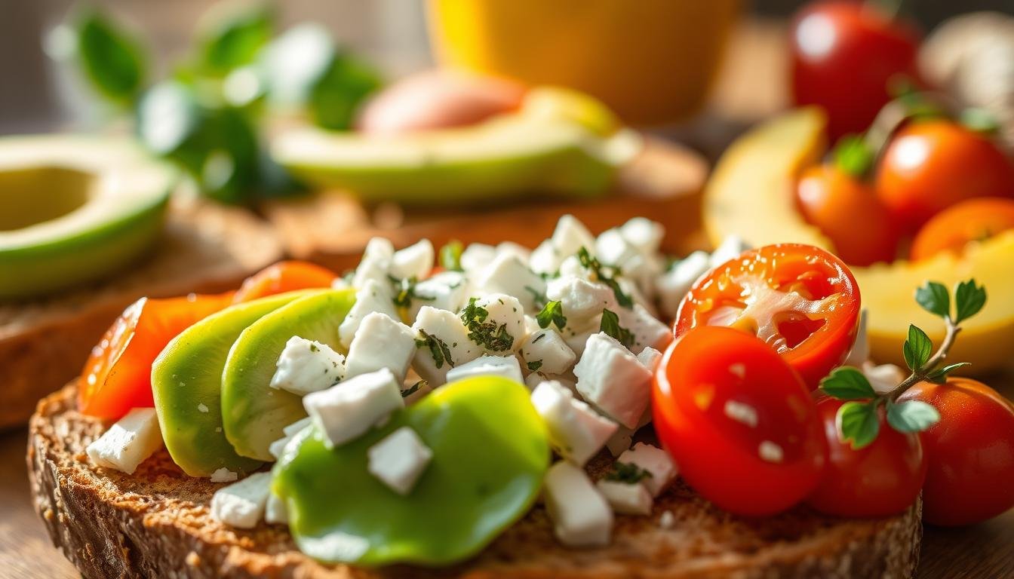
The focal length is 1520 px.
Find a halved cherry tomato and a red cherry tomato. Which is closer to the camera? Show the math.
Halved cherry tomato: pixel (737, 422), depth ≈ 23.8 cm
Red cherry tomato: pixel (781, 304), depth ≈ 26.5 cm
Compare the depths: 23.8 < 26.5
Answer: halved cherry tomato
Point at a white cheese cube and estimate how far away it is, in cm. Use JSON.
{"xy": [354, 405], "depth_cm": 24.1}
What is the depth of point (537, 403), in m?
0.250
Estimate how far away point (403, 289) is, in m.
0.285
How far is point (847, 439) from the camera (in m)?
0.244
